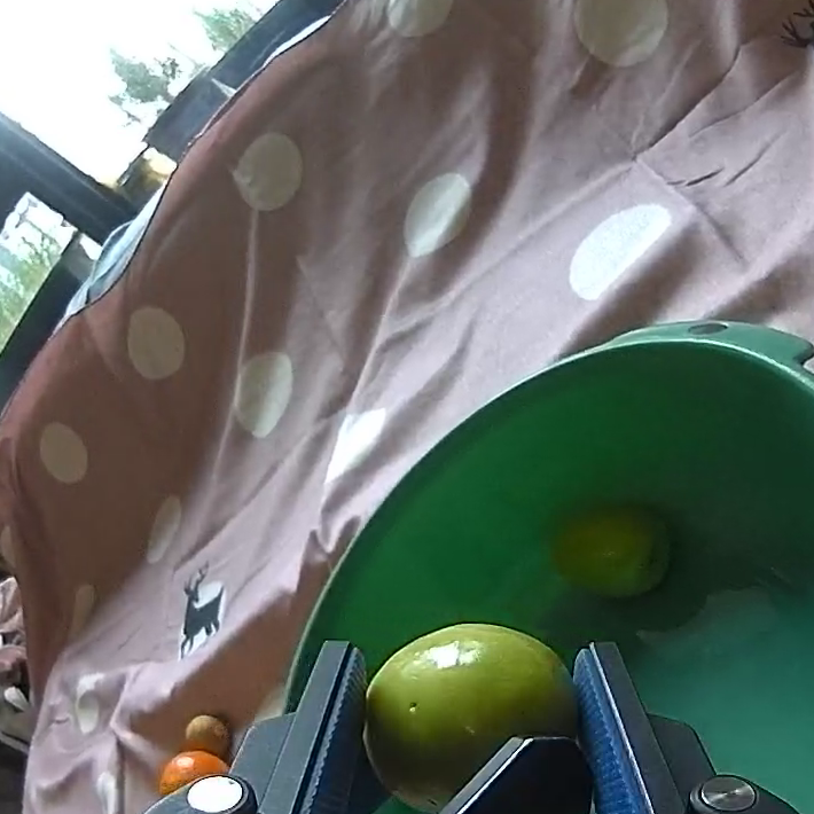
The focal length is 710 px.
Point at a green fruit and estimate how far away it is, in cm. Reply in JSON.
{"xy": [611, 550], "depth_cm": 24.1}
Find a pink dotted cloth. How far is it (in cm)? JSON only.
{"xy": [573, 115], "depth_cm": 42.8}
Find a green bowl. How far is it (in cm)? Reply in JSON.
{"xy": [790, 633], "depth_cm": 19.9}
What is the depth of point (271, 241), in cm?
55.2
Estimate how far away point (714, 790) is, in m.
0.075
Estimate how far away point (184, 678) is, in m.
0.408
